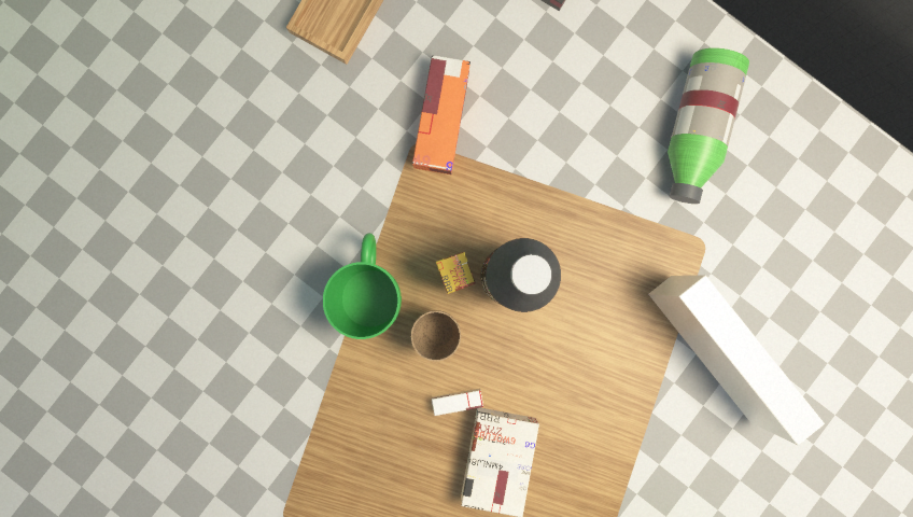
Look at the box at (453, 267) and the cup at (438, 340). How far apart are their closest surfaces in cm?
approximately 1.8cm
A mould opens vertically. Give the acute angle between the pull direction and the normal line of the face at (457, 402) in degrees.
approximately 0 deg
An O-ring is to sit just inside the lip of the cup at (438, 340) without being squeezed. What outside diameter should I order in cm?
approximately 4.5cm
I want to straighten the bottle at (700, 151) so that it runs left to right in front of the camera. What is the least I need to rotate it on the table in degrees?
approximately 75 deg
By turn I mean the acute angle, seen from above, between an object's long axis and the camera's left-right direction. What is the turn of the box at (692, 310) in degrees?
approximately 52 deg
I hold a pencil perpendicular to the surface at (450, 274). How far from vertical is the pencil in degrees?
approximately 0 deg
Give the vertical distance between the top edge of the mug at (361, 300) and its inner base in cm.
approximately 6.7cm
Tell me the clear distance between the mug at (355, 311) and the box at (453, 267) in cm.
approximately 4.2cm
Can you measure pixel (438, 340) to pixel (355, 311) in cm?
approximately 9.1cm
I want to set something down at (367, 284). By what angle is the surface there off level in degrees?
approximately 0 deg
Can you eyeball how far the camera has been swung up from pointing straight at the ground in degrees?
approximately 2 deg
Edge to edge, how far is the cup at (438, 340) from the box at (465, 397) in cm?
approximately 4.5cm
